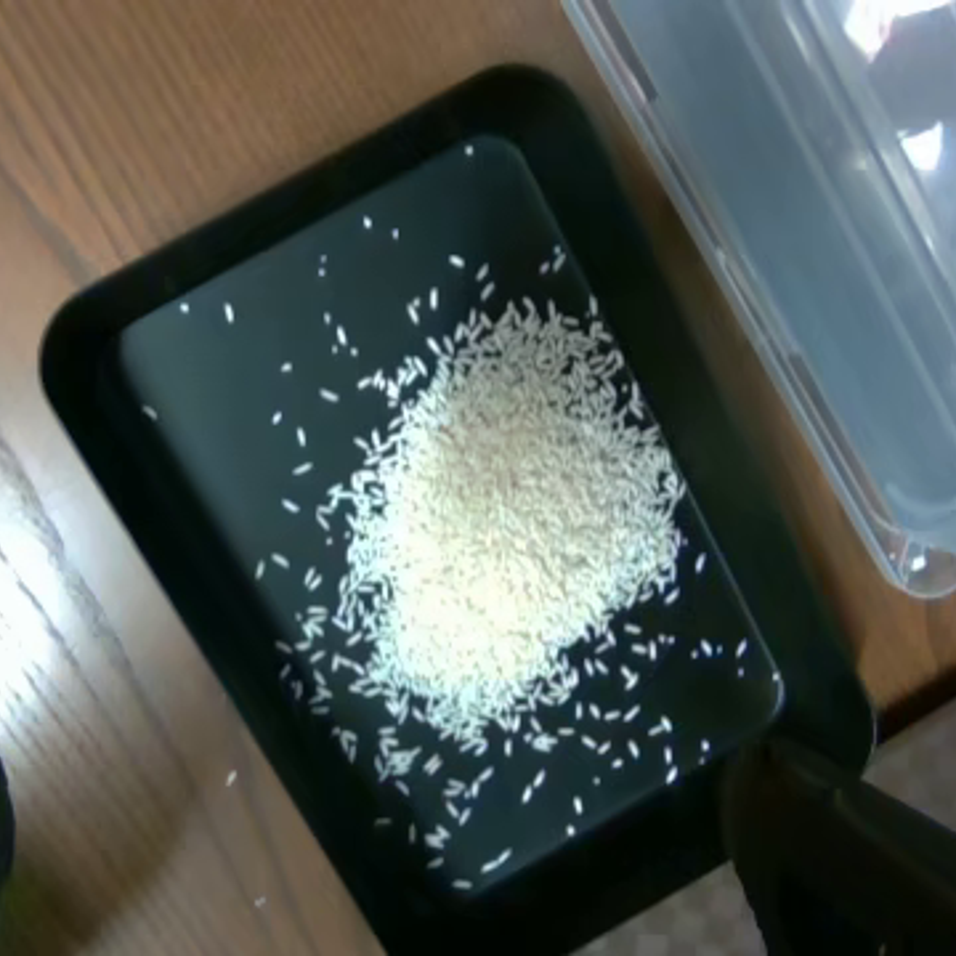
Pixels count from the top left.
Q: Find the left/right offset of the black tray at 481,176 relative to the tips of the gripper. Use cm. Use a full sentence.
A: The TCP must translate sideways to align with the black tray at 481,176, by 4.2 centimeters right.
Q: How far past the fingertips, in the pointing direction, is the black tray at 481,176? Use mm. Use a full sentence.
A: The axial distance from the jaws to the black tray at 481,176 is 245 millimeters.
